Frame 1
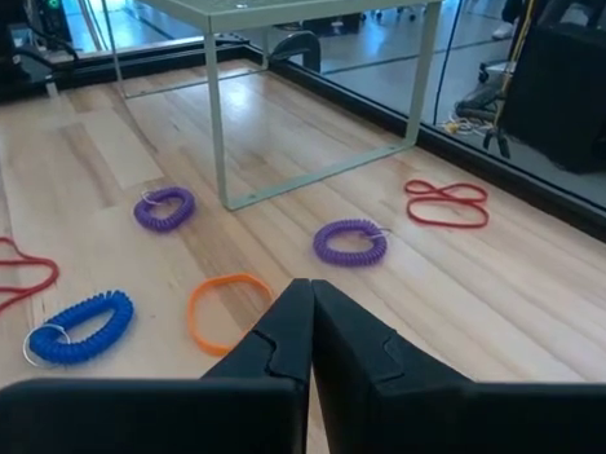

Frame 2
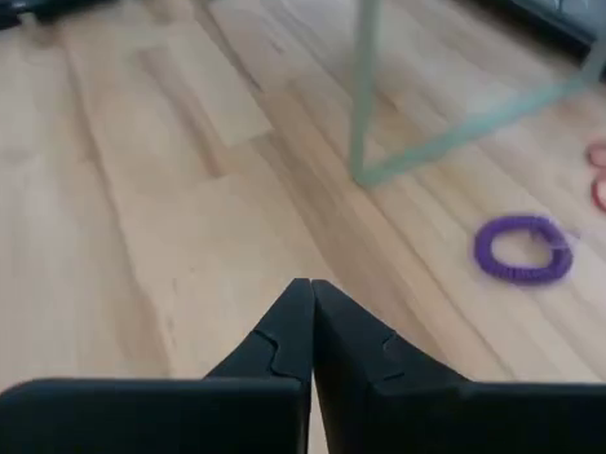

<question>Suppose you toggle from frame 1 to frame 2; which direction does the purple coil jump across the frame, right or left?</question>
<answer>Right</answer>
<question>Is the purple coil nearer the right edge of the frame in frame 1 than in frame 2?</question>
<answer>No</answer>
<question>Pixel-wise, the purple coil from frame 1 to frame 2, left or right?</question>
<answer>Right</answer>
